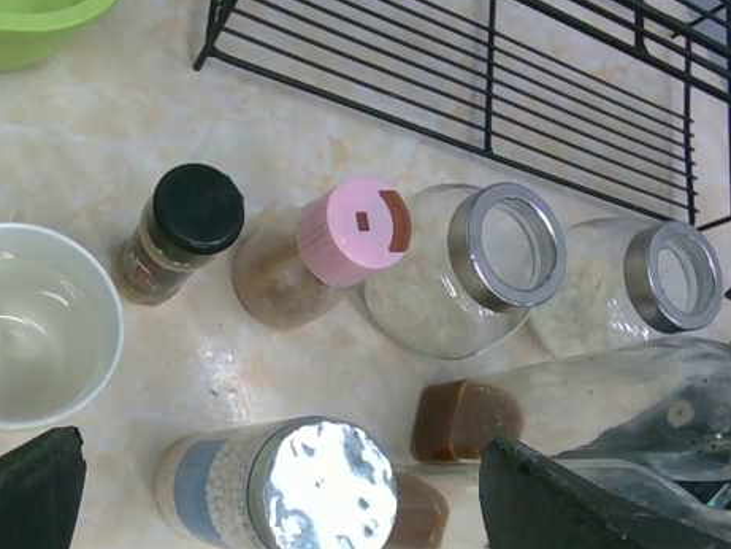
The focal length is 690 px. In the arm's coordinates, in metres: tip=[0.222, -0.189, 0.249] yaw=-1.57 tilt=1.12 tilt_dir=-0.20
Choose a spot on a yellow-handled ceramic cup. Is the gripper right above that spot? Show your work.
Yellow-handled ceramic cup: pixel (8, 310)
Going straight down, the gripper lands at: (104, 484)
Offset right in the picture ≈ -0.055 m
Offset up in the picture ≈ 0.085 m
Picture right, in the arm's axes = (cos(yaw), sin(yaw)) = (cos(-1.57), sin(-1.57)) = (0.001, -1.000)
Picture up, in the arm's axes = (-sin(yaw), cos(yaw)) = (1.000, 0.001)
Move = offset right × picture right + offset up × picture up = -0.055 × (0.001, -1.000) + 0.085 × (1.000, 0.001) = (0.085, 0.055) m
Target = tip + move = (0.222, -0.189) + (0.085, 0.055) = (0.307, -0.134) m
Distance to move = √(0.085² + 0.055²) = 0.101 m
Lined up (within 0.02 m)? 0.101 ≥ 0.02, so no
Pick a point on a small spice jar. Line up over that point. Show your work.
Small spice jar: pixel (191, 222)
Going straight down, the gripper lands at: (104, 484)
Offset right in the picture ≈ 0.013 m
Offset up in the picture ≈ 0.106 m
Picture right, in the arm's axes = (cos(yaw), sin(yaw)) = (cos(-1.57), sin(-1.57)) = (0.001, -1.000)
Picture up, in the arm's axes = (-sin(yaw), cos(yaw)) = (1.000, 0.001)
Move = offset right × picture right + offset up × picture up = 0.013 × (0.001, -1.000) + 0.106 × (1.000, 0.001) = (0.106, -0.013) m
Target = tip + move = (0.222, -0.189) + (0.106, -0.013) = (0.328, -0.202) m
Distance to move = √(0.106² + (-0.013)²) = 0.107 m
Lined up before the move (within 0.02 m)? 0.107 ≥ 0.02, so no
